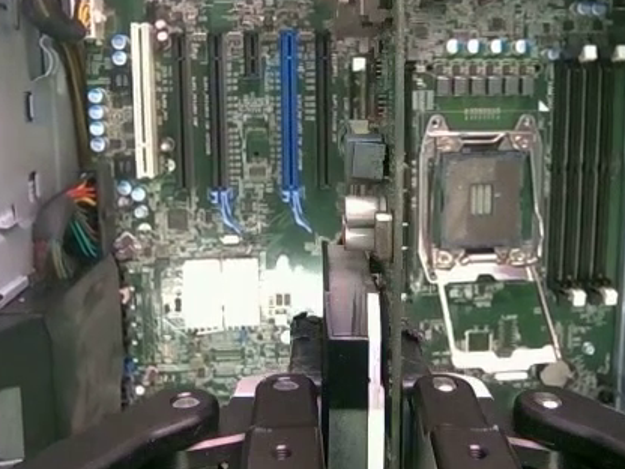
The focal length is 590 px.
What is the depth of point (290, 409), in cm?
9.7
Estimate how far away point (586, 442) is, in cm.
8.9
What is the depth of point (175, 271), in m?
0.350
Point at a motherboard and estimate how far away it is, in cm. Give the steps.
Pixel: (254, 133)
Edges: (105, 160), (620, 156)
Size in pixels = √((620 − 105)² + (160 − 156)²) = 515 px
Actual size ≈ 31.0 cm
Depth = focal length × actual size ÷ size in pixels = 590 × 31.0 ÷ 515 = 35.5 cm
